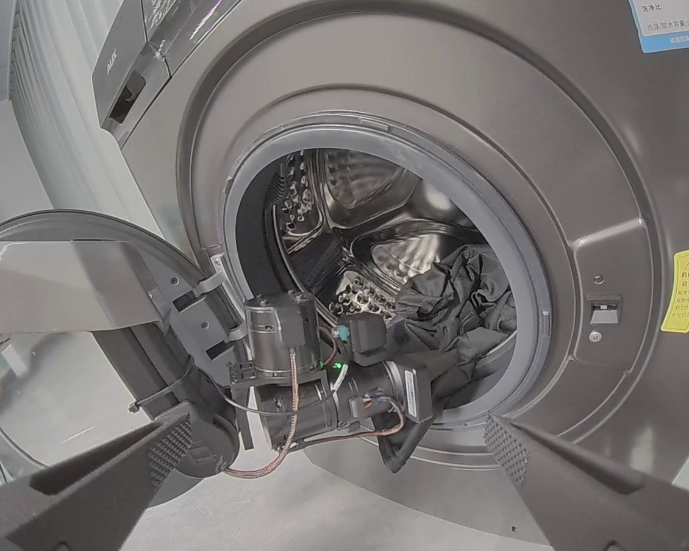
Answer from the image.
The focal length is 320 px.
Q1. distance from camera to the spot at pixel (528, 67)? (in mm) Roughly is fine. Format: JSON
A1. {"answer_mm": 117}

Q2. What's the distance from my viewpoint to the spot at pixel (262, 350)? (in mm) Roughly is fine. Format: JSON
A2. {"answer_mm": 238}

Q3. Which object has the greater depth, the spot at pixel (190, 115) or the spot at pixel (545, 200)? Format: JSON
A3. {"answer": "spot at pixel (190, 115)"}

Q4. How far from the camera would you say the spot at pixel (498, 319) is? (in mm) Roughly is fine. Format: JSON
A4. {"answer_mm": 356}

Q5. Depth of the spot at pixel (546, 362) from the viewer? (in mm) Roughly is fine. Format: JSON
A5. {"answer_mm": 202}

Q6. How far does the camera sit from the spot at pixel (427, 17)? (in mm) Roughly is fine. Format: JSON
A6. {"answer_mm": 125}

